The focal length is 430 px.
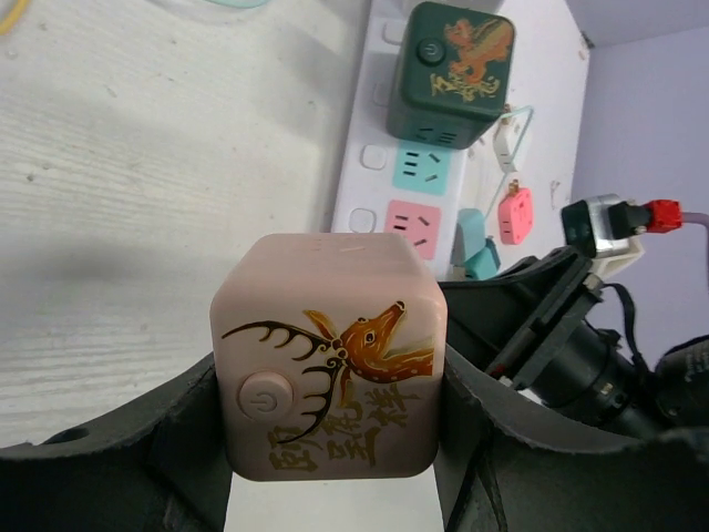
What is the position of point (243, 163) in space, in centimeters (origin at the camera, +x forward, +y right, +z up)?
(23.8, -6.5, 5.8)

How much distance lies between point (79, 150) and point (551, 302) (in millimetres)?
248

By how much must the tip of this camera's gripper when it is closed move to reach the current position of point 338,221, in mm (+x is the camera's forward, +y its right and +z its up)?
(134, -7, 56)

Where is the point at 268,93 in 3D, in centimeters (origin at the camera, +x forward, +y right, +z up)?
(24.6, -5.3, 10.1)

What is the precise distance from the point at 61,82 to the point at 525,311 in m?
0.256

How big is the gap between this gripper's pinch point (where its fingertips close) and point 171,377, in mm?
117

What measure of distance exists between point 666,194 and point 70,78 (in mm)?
792

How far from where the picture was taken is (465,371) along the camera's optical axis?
103 millimetres

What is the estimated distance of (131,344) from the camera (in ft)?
0.663

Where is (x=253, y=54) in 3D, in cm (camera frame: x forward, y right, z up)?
(23.6, -6.0, 11.8)

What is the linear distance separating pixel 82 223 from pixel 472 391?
0.175 m

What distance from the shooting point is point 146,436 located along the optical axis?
0.231ft

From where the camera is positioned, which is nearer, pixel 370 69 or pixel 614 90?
pixel 370 69

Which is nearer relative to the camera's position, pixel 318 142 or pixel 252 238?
pixel 252 238

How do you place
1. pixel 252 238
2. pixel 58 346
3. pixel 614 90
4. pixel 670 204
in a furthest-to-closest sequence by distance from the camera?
pixel 614 90, pixel 670 204, pixel 252 238, pixel 58 346

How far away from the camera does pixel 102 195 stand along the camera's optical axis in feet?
0.611

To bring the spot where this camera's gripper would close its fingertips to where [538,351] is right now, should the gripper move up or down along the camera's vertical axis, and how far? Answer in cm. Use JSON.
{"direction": "down", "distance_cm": 2.3}

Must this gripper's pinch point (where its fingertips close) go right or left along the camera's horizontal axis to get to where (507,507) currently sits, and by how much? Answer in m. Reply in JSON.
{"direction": "right", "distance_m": 0.019}

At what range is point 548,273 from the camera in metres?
0.254

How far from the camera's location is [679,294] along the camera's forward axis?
66.0cm

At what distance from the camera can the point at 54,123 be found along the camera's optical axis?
0.560 ft

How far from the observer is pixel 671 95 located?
27.17 inches

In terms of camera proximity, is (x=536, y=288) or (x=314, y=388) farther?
(x=536, y=288)

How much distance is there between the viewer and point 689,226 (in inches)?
25.99

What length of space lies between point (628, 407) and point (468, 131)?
0.192m

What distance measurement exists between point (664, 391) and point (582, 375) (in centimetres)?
4.5

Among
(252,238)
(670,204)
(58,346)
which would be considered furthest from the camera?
(670,204)
